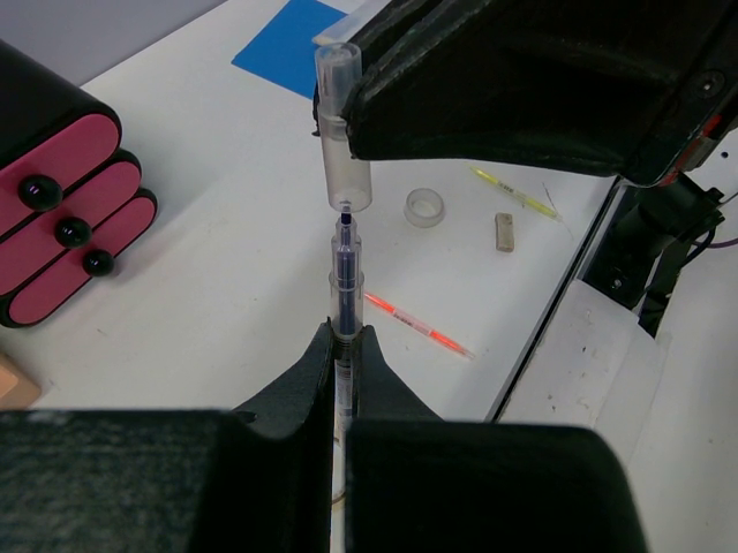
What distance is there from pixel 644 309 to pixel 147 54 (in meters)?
0.801

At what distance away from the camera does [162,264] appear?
0.520 meters

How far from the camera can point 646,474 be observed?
1.604 feet

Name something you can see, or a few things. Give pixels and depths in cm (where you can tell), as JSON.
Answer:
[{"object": "clear cap", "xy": [343, 138]}, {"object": "pen", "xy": [343, 289], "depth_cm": 12.1}, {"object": "tape roll", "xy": [426, 207], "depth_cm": 60.2}]

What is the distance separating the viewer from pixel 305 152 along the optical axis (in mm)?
623

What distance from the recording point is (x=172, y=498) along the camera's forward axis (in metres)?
0.030

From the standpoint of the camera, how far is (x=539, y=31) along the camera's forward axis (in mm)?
88

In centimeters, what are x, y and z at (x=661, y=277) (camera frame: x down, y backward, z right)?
(-0.3, -60.6, 39.9)

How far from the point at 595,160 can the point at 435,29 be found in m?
0.058

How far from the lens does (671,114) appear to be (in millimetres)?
108

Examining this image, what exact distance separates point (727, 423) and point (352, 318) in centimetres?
60.6

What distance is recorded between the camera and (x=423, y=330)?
518 mm

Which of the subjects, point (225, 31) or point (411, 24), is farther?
point (225, 31)

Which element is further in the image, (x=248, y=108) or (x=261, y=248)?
(x=248, y=108)

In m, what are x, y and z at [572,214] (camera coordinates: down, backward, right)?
(-0.090, -0.627, 0.286)

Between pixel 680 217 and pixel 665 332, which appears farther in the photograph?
pixel 665 332

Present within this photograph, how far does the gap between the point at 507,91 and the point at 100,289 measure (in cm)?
52.0

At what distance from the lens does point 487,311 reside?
1.769 feet
